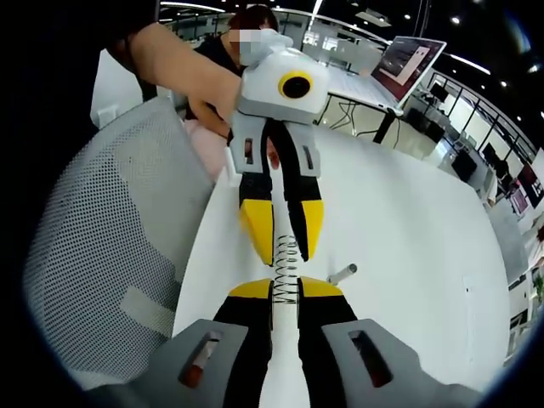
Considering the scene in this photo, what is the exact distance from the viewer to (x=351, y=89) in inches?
14.17

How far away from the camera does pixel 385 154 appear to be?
1.566 ft

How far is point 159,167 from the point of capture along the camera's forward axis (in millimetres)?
187

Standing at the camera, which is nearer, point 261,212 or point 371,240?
point 261,212

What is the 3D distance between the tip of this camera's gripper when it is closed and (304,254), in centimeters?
2.7

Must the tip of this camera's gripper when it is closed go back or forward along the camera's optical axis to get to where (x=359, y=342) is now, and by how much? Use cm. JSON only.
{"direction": "back", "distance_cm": 7.8}

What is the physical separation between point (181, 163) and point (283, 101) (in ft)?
0.56

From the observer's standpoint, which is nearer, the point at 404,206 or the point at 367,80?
the point at 404,206

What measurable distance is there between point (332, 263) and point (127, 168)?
287mm

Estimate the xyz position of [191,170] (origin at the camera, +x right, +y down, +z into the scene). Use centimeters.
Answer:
(-13.3, -4.7, 24.8)

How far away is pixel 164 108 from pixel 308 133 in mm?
188

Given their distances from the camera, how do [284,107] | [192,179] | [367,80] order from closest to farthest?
[284,107], [192,179], [367,80]

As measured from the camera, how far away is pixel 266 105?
14.0cm

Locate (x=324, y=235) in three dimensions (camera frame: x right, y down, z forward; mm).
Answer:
(68, 52, 267)

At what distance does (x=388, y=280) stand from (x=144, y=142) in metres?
0.39

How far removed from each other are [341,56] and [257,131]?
16.898ft

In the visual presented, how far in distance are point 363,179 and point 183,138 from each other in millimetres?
362

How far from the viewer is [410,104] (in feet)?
10.83

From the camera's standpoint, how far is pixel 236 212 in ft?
0.88

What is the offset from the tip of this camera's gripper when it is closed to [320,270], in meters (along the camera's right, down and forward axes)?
(0.052, 0.033, 0.103)

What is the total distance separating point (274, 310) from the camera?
0.19 metres

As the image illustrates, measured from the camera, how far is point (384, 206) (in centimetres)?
33.0

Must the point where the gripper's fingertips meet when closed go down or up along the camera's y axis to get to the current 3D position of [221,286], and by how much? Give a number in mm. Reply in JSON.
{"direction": "down", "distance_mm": 43}

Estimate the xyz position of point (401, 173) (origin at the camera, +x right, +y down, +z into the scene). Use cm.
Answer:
(35.1, -7.9, 42.9)

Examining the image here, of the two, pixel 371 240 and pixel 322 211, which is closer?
pixel 322 211

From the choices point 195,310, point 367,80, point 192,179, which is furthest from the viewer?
point 367,80

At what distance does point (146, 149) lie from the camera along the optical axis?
16.4 centimetres
